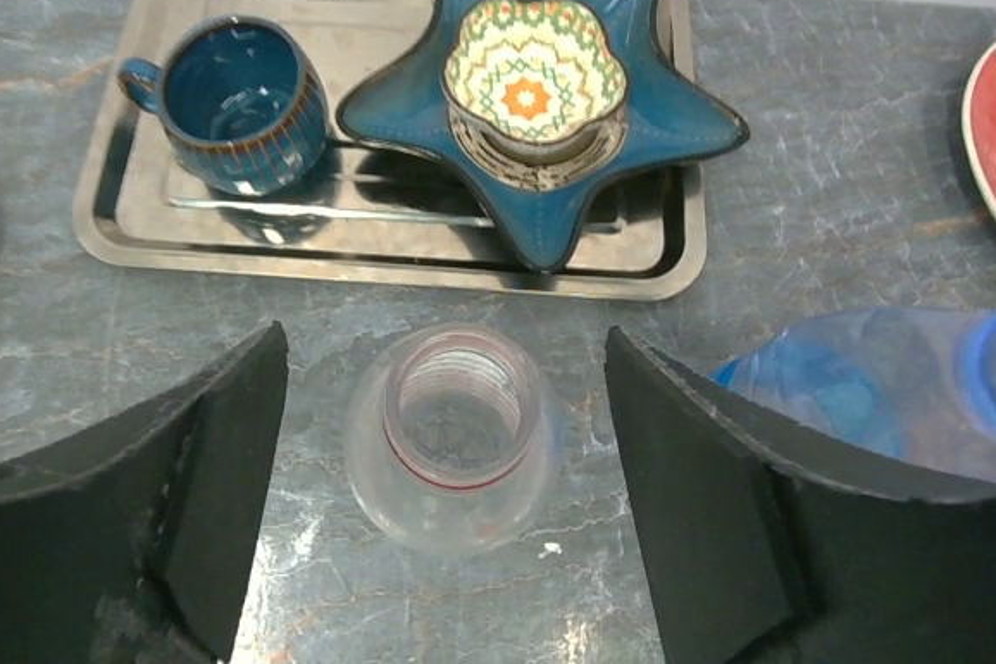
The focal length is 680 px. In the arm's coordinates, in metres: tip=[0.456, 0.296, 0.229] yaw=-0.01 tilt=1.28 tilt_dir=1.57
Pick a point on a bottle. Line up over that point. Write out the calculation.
Bottle: pixel (908, 383)
Where the gripper would land: (454, 459)
Error right in the image ~ 0.115 m
Error up in the image ~ -0.005 m (as if seen from straight overhead; perspective puts the point's pixel above the landing spot)
Image right, in the arm's axes = (cos(yaw), sin(yaw)) = (cos(-0.01), sin(-0.01)) = (1.000, -0.010)
Image up, in the arm's axes = (-sin(yaw), cos(yaw)) = (0.010, 1.000)
Move = error right * image right + error up * image up = 0.115 * (1.000, -0.010) + (-0.005) * (0.010, 1.000) = (0.115, -0.006) m
New position = tip + move = (0.456, 0.296) + (0.115, -0.006) = (0.571, 0.290) m
Length of the move = sqrt(0.115**2 + (-0.006)**2) = 0.115 m
Lined up already (within 0.02 m)? 0.115 >= 0.02, so no
